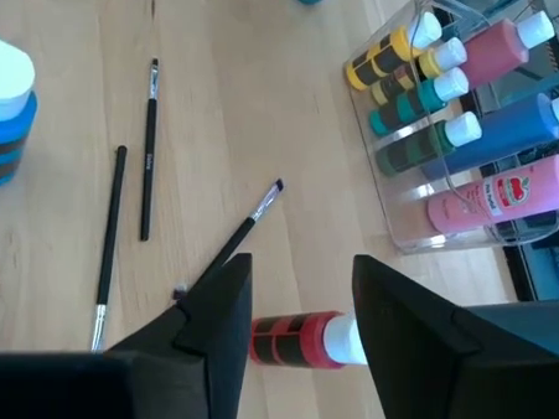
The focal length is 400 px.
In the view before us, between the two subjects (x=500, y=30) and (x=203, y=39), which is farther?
(x=500, y=30)

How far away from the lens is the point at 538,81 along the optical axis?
2.90 metres

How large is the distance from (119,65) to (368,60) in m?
0.26

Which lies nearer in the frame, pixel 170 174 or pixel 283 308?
pixel 170 174

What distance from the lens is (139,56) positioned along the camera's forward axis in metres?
0.30

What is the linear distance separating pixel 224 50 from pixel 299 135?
0.10m

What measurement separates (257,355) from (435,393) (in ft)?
0.75

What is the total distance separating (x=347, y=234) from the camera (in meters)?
0.39

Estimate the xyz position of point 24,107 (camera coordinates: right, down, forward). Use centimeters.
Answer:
(-10.7, -4.3, 16.4)

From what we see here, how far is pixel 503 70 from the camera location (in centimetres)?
41.0

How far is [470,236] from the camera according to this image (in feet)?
1.41

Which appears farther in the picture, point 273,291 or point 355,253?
point 355,253

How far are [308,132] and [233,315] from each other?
329mm

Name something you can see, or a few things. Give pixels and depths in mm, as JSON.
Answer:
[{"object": "red bottle", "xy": [296, 339], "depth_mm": 247}]

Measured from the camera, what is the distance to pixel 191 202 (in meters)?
0.29

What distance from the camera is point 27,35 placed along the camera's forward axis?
25.1 centimetres

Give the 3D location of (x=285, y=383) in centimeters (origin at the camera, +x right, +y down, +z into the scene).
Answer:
(0.4, 12.9, 30.1)

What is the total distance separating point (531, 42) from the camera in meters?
0.39
